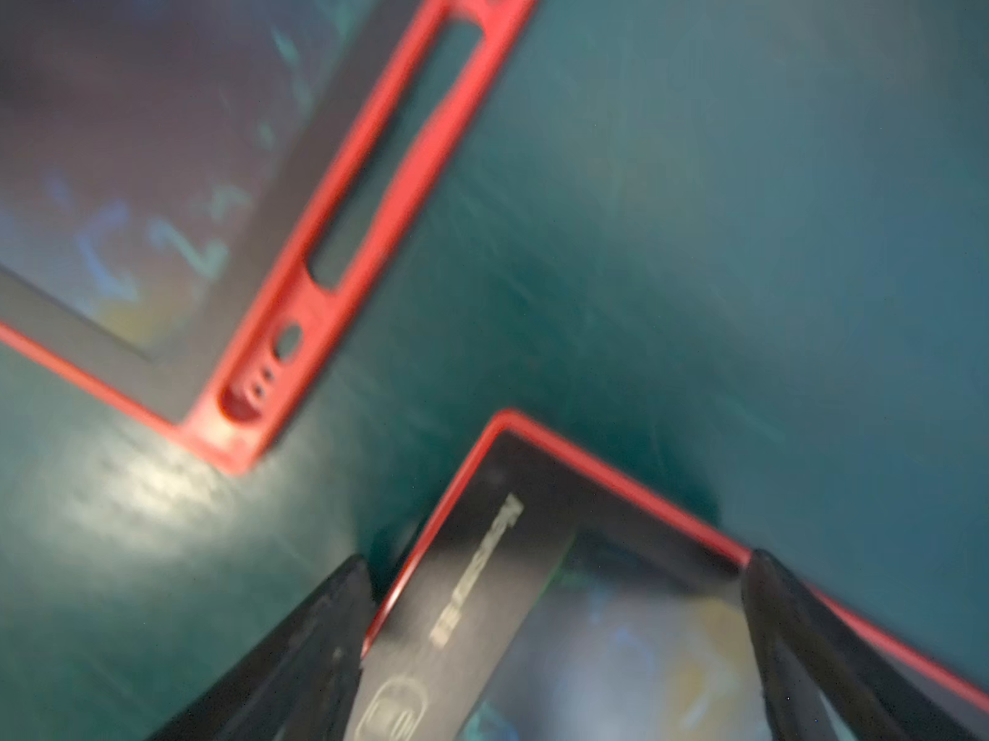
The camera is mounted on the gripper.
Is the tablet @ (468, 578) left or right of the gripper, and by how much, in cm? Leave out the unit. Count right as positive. -1.8
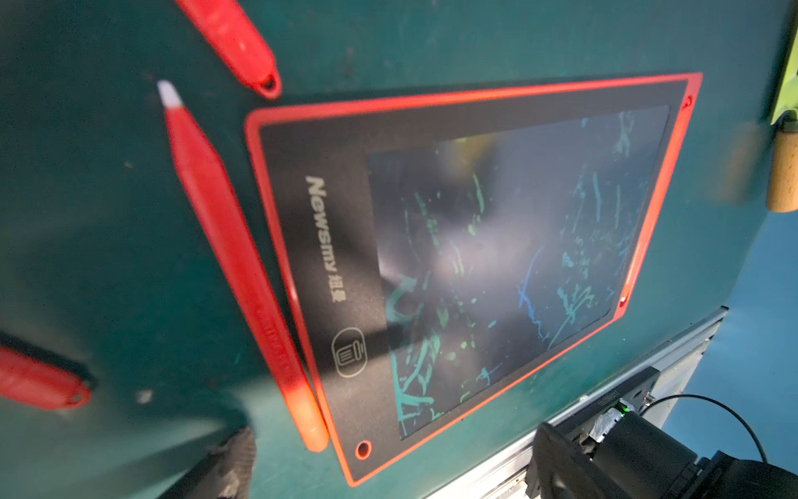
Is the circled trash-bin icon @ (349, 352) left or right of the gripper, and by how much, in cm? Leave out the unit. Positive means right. -1.6
